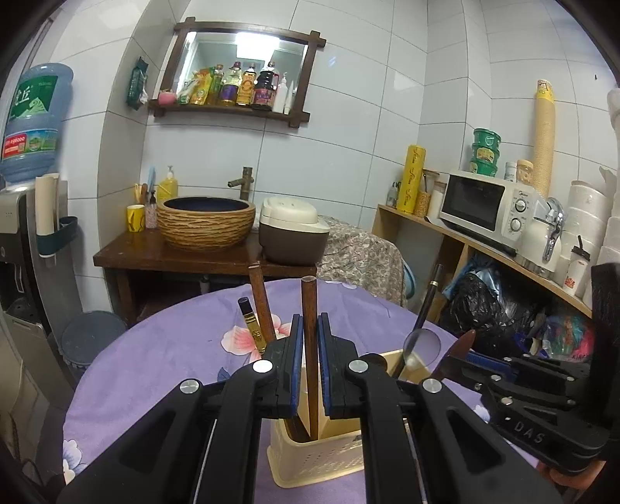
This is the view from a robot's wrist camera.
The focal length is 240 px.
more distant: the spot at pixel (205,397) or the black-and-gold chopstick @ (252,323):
the black-and-gold chopstick @ (252,323)
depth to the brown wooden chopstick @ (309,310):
10.9 centimeters
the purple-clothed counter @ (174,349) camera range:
32.9 centimeters
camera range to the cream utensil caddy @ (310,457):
12.9 centimeters
